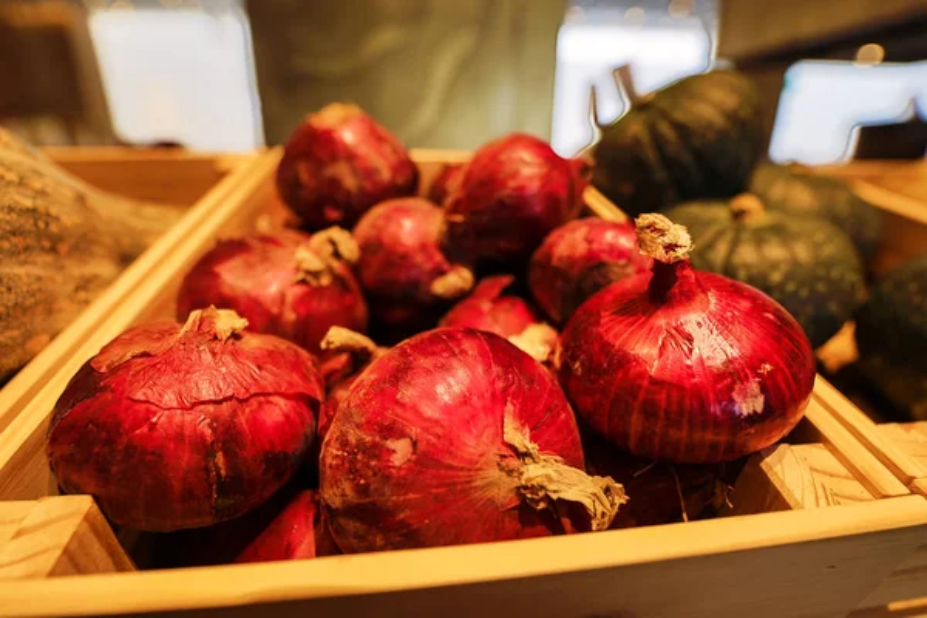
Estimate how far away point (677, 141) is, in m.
0.424
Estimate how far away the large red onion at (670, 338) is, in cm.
22.3
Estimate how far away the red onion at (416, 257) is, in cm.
33.2
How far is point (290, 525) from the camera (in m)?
0.241
